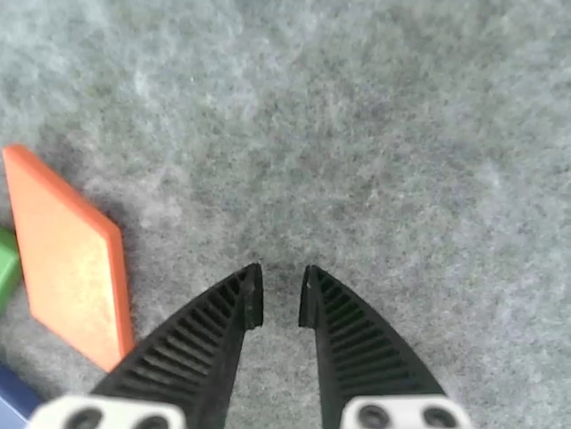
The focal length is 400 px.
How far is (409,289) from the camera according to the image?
126mm

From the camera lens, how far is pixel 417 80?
0.113 metres

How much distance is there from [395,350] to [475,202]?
0.187 ft

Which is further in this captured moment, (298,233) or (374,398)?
(298,233)

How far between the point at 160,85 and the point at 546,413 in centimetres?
16.4

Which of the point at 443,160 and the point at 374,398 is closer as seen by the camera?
the point at 374,398

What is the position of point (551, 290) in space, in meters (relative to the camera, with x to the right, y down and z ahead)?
(0.082, 0.024, 0.129)

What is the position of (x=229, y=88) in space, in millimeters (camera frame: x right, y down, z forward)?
(-18, -35, 111)

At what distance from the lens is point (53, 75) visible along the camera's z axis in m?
0.110

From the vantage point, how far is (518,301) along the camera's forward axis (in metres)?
0.129

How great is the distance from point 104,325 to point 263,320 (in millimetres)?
46

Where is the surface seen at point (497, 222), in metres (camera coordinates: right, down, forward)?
(0.061, 0.003, 0.123)

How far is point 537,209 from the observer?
0.123 metres

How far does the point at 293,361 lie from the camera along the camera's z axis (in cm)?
13.0

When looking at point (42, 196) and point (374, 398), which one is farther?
point (42, 196)

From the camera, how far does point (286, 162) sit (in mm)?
116

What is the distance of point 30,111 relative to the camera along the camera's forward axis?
0.112m

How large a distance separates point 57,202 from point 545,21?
0.462 feet

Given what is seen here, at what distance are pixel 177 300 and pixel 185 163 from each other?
0.140 ft

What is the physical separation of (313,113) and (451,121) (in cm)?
4.0

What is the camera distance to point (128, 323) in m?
0.119
